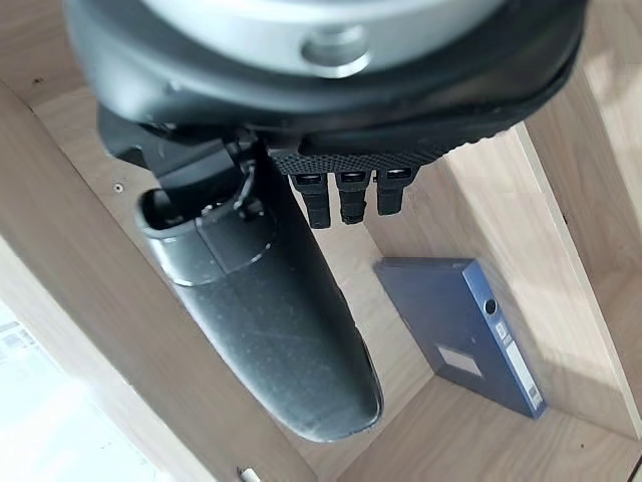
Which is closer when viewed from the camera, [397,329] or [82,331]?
[82,331]

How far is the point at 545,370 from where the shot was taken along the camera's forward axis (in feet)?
1.41

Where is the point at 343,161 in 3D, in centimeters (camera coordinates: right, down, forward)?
(0.6, -2.4, 8.0)

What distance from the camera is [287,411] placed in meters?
0.07

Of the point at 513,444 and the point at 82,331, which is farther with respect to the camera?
the point at 513,444

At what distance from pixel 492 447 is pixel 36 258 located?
599mm

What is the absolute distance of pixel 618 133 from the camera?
0.51m

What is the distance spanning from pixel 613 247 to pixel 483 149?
520 millimetres

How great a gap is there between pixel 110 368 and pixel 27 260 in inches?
2.67

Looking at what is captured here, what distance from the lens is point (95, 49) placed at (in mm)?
44

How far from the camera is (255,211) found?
2.23 inches

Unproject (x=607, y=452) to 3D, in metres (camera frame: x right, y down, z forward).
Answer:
(0.377, 0.263, 0.389)

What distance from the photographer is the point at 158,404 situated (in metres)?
0.18

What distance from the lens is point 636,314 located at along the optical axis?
50.5 centimetres

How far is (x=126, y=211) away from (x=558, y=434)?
2.275ft

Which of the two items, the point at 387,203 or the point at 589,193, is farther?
the point at 589,193

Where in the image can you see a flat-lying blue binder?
(463, 333)

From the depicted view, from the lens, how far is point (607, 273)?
0.61 meters
